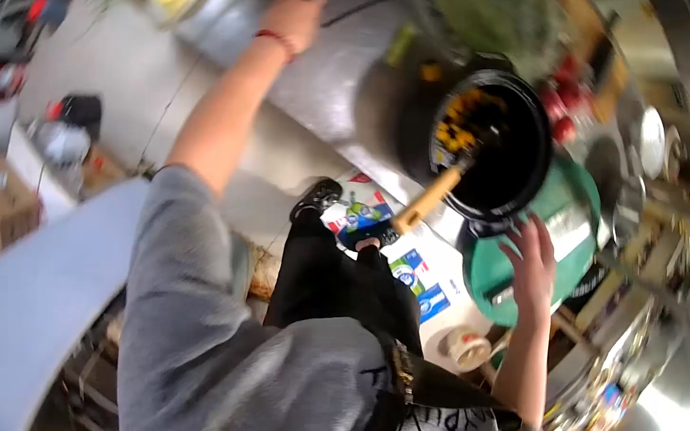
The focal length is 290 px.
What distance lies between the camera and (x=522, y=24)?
31.8cm

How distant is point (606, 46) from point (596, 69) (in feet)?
0.450

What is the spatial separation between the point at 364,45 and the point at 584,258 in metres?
0.775

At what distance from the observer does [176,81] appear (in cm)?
116.2

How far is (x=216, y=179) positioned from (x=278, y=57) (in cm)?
17.6

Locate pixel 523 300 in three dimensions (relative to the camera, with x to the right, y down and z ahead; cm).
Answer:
(24.5, 11.9, 33.9)

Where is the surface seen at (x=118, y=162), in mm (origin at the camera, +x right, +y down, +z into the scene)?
(-1148, -259, 1135)

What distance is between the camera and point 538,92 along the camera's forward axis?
48.9cm

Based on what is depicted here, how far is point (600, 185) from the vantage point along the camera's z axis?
0.610m

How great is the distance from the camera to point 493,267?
533 mm

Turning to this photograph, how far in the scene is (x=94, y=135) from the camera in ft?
3.697

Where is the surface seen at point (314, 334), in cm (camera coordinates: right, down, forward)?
(-2.8, 10.5, 24.3)

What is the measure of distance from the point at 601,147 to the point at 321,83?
757mm

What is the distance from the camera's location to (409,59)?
450 millimetres

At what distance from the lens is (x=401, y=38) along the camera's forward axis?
1.384 feet

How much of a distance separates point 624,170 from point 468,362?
4.801ft

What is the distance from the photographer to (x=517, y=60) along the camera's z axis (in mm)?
372
